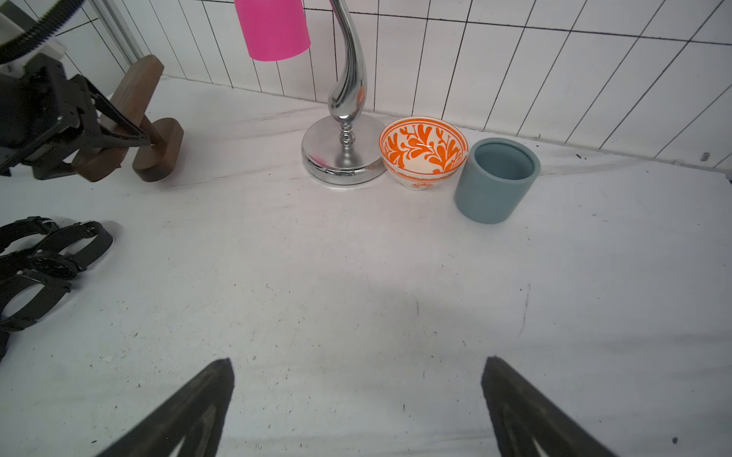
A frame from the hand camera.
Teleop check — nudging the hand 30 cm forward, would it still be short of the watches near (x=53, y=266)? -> no
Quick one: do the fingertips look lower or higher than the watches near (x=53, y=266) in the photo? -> The fingertips are lower in the photo.
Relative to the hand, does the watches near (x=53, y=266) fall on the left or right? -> I'd say left.
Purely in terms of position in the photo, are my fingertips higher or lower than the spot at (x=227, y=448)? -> The fingertips are higher in the photo.
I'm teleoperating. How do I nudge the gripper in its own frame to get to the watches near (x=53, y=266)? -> The gripper should go 33.5 cm to the left, 7.3 cm down and 17.0 cm forward.
